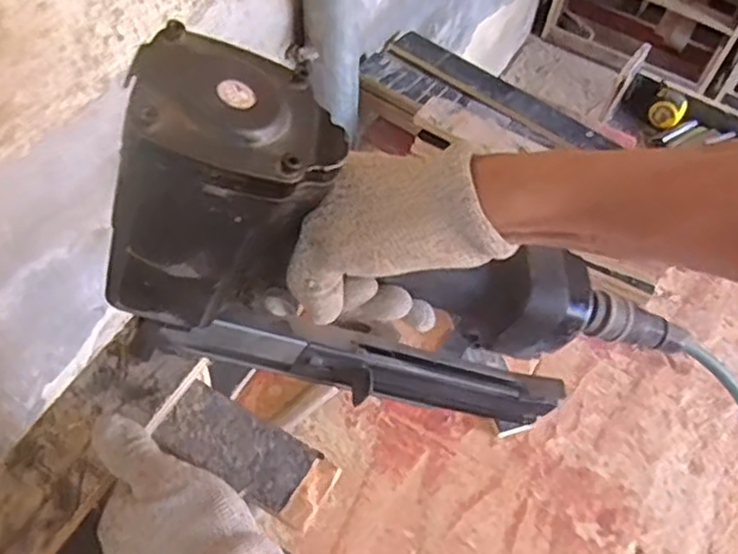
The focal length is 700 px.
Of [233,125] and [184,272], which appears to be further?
[184,272]

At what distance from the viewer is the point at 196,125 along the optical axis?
28.0cm

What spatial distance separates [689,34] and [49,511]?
2243mm

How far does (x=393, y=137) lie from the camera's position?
1.14 metres

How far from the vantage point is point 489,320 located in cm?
38.3

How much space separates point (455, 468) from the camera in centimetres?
85.2

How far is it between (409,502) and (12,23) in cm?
63.2

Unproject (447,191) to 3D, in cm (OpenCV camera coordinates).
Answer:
(3.5, -3.9, 31.6)

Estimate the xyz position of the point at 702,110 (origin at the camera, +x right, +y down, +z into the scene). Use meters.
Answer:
(0.586, -0.292, 1.226)

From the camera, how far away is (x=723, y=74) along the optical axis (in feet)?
7.17

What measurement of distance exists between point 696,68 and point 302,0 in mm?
1810

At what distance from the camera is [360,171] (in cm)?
33.9

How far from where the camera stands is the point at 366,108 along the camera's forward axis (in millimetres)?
1133

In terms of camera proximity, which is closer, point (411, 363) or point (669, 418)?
point (411, 363)

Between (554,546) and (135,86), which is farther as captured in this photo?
(554,546)

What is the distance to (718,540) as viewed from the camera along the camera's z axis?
0.82 m

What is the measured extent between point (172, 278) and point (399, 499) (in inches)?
22.36

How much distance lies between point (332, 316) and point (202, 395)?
0.16m

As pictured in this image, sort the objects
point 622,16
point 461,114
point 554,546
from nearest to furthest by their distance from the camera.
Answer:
point 554,546
point 461,114
point 622,16

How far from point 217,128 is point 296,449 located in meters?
0.24

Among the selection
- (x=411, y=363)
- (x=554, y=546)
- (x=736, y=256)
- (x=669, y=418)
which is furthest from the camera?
(x=669, y=418)

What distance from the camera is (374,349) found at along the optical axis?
46.4 centimetres

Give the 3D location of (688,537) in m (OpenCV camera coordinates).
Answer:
(0.376, 0.308, 0.823)
